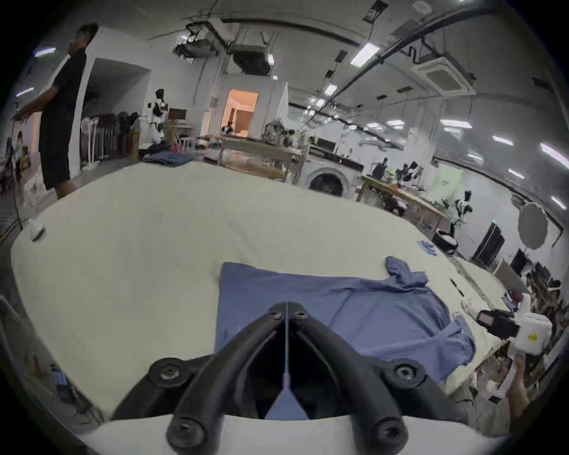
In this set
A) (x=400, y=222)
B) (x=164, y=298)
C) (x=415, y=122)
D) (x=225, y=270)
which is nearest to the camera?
(x=164, y=298)

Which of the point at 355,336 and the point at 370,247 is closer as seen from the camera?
the point at 355,336

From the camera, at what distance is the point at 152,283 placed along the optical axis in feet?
0.78

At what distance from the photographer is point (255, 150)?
151.5 centimetres

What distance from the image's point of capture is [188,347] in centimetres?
17.9

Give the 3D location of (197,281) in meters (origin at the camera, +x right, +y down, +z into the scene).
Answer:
(-0.164, 0.101, 0.280)

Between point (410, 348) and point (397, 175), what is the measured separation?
583.1 centimetres

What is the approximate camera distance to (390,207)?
3926 mm

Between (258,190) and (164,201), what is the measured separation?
44.0 centimetres

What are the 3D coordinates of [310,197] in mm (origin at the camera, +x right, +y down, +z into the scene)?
(142, -168, 919)

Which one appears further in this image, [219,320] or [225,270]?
[225,270]

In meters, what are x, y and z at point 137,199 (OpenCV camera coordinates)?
(-0.488, -0.094, 0.417)

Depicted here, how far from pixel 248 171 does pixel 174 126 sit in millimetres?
3687

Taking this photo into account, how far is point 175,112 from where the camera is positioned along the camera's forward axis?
3540 mm

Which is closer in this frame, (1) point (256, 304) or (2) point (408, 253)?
(1) point (256, 304)

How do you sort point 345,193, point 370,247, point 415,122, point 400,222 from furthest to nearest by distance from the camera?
point 415,122
point 345,193
point 400,222
point 370,247

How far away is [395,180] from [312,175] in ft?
15.54

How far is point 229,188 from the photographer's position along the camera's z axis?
0.71 meters

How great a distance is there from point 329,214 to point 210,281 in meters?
0.62

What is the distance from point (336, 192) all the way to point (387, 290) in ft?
4.59

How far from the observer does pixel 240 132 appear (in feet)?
18.83

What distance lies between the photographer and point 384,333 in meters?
0.28

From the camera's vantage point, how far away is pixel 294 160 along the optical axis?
166.1cm
